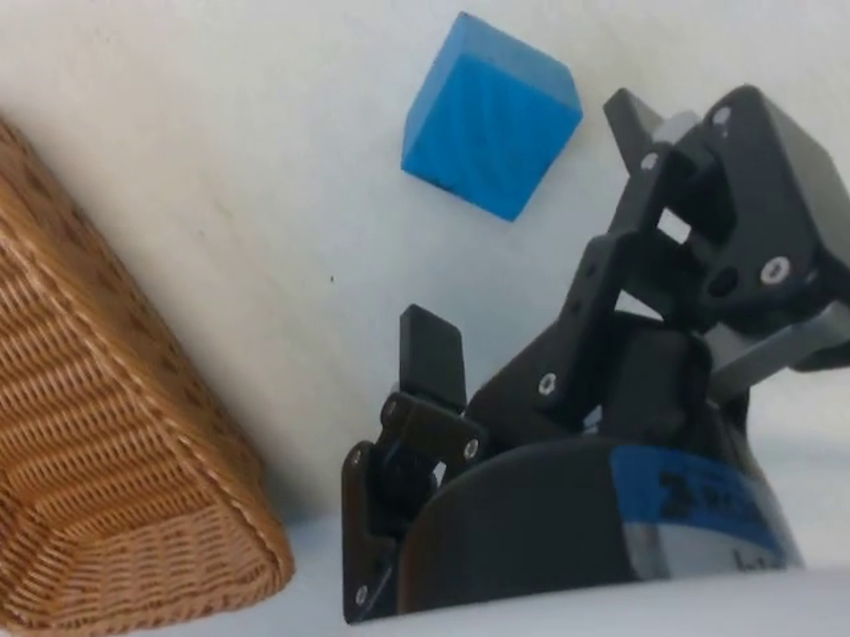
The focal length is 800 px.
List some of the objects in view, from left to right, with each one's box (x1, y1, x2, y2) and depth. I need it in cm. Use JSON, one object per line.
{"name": "brown wicker basket", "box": [0, 122, 294, 636], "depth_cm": 46.1}
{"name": "blue wooden cube", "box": [401, 13, 582, 220], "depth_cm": 28.3}

